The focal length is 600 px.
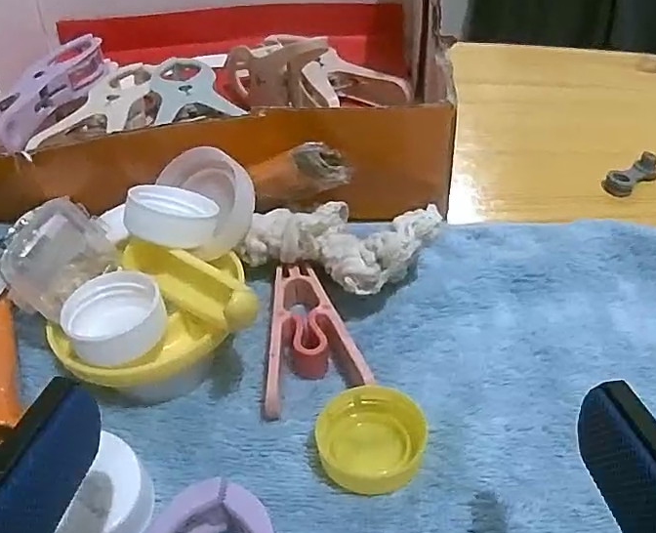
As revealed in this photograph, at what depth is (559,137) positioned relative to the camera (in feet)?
0.954

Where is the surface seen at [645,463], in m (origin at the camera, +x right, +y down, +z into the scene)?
(0.050, 0.032, 0.084)

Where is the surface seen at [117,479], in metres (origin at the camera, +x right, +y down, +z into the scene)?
(-0.054, 0.055, 0.143)

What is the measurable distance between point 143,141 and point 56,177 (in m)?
0.045

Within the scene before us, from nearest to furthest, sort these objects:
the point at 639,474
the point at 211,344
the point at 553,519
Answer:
1. the point at 639,474
2. the point at 553,519
3. the point at 211,344

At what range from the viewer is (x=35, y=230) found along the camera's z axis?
17.1 cm

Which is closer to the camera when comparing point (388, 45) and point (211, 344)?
point (211, 344)

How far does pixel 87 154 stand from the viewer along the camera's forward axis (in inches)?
8.32

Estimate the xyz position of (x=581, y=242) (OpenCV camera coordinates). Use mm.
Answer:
(95, -8, 213)

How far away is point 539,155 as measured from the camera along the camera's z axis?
0.279m

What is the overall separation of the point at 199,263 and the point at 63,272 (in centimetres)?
4.3

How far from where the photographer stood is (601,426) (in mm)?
102

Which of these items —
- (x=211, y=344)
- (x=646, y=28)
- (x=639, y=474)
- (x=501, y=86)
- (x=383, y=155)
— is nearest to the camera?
(x=639, y=474)

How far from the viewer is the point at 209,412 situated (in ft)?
0.559

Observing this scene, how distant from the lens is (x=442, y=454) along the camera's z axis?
15.7 cm

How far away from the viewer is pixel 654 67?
0.361m

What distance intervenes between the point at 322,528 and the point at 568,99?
11.15 inches

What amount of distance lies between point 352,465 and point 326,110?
4.50 inches

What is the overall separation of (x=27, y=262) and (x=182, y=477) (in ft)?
0.263

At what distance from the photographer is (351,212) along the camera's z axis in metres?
0.227

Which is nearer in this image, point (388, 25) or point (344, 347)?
point (344, 347)

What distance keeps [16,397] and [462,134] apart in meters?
0.235
